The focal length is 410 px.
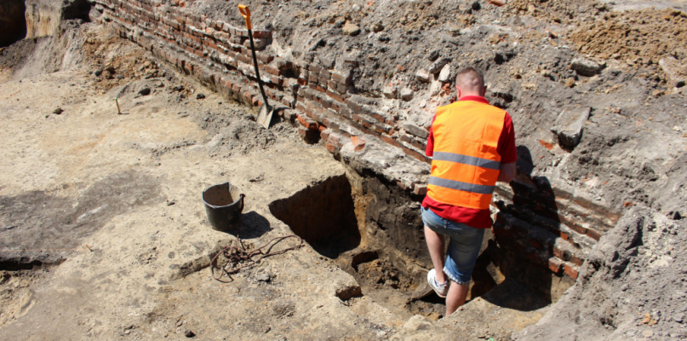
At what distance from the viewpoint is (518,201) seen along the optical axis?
9.71 ft

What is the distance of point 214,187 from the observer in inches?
132

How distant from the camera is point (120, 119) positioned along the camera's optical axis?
5230 mm

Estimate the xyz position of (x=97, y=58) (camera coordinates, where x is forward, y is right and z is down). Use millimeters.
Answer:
(7020, -4237, -1928)

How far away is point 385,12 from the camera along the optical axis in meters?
4.34

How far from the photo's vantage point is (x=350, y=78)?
4.08 metres

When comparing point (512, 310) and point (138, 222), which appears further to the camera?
point (138, 222)

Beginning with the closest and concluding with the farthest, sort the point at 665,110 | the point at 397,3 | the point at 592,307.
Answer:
the point at 592,307
the point at 665,110
the point at 397,3

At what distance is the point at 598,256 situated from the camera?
7.00 ft

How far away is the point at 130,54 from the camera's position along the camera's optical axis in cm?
682

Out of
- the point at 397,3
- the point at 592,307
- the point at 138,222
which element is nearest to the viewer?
the point at 592,307

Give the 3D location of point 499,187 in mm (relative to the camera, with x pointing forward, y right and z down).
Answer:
(3061, 1170, 131)

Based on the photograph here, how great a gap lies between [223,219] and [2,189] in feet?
7.78

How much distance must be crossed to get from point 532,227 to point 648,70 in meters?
1.35

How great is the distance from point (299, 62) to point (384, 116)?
1.30m

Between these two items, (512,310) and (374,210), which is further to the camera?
(374,210)

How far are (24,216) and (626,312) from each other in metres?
4.34

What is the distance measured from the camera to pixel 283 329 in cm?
249

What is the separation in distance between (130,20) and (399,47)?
216 inches

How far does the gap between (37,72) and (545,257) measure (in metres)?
9.89

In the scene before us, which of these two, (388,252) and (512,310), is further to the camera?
(388,252)

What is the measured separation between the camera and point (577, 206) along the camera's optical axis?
2668 millimetres

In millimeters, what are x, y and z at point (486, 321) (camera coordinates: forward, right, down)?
(2607, 915, 967)
